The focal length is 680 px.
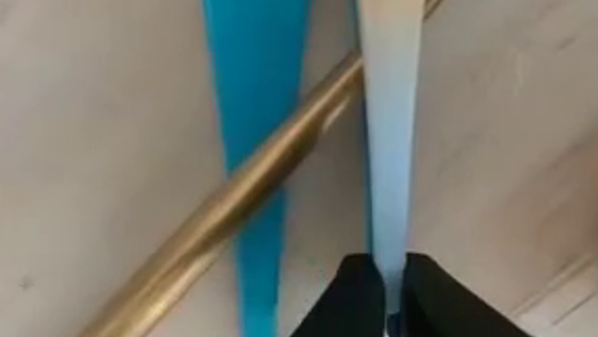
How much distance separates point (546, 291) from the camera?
12.4 cm

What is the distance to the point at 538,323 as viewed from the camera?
0.413 feet

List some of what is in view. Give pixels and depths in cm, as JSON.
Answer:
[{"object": "gold utensil", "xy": [260, 172], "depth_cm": 10.5}, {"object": "blue handle", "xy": [249, 99], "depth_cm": 10.2}, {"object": "thin silvery shank", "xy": [383, 233], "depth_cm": 10.7}]

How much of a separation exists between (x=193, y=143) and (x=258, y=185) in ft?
0.038

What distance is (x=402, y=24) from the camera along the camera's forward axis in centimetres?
9.9

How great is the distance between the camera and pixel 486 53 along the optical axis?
10.7 cm

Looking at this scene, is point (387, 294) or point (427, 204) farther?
point (427, 204)

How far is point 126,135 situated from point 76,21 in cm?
1.7

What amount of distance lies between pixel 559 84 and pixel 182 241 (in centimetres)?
6.7

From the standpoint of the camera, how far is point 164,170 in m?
0.105

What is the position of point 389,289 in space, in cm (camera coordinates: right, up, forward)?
(1.3, -1.7, 9.5)

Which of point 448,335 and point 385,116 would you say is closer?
point 448,335

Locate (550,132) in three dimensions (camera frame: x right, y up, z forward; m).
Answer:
(0.043, 0.006, 0.114)

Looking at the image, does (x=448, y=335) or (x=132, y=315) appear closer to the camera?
(x=448, y=335)

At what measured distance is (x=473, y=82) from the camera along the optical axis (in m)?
0.109

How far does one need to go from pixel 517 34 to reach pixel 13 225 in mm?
83

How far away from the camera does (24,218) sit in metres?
0.104

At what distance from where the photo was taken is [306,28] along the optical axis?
0.101m
